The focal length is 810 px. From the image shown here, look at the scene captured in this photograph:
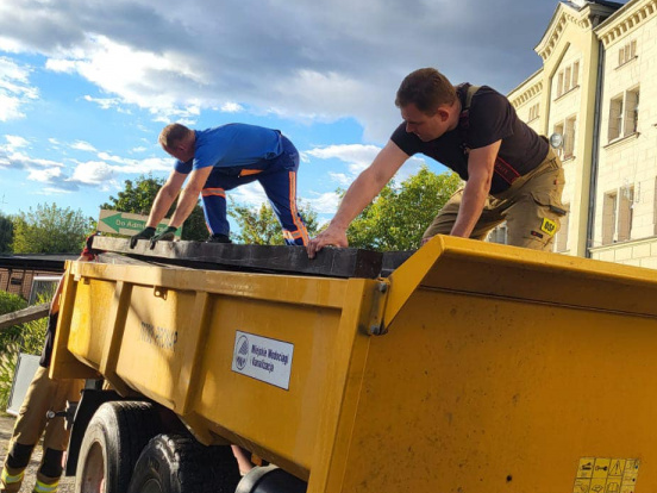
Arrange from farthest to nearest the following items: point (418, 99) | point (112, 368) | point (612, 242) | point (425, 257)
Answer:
point (612, 242), point (112, 368), point (418, 99), point (425, 257)

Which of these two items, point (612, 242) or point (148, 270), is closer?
point (148, 270)

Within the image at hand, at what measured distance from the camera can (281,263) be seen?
3.23 meters

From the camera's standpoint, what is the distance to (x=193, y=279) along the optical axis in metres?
3.60

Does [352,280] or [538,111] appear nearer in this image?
[352,280]

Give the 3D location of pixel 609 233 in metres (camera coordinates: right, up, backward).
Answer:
(7.95, 0.33, -22.42)

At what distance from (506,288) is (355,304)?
0.47m

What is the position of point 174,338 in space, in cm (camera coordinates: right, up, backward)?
(-68, -40, -375)

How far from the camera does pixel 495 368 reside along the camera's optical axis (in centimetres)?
255

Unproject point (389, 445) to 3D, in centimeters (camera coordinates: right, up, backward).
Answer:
(18, -58, -244)

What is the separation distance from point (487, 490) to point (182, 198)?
453 cm

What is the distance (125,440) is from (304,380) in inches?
76.1

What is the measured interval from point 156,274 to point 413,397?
1941mm

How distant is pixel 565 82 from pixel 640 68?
4979 mm

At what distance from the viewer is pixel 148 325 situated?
416 centimetres

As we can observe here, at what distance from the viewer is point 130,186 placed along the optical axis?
138 ft

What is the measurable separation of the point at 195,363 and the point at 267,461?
1.99 ft

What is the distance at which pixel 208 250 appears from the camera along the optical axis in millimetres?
4174

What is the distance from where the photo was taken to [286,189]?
24.3 feet

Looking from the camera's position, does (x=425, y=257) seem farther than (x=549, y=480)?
No

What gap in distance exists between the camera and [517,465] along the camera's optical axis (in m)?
2.62

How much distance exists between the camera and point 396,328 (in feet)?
7.77

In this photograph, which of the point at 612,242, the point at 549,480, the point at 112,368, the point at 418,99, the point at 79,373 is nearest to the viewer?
the point at 549,480
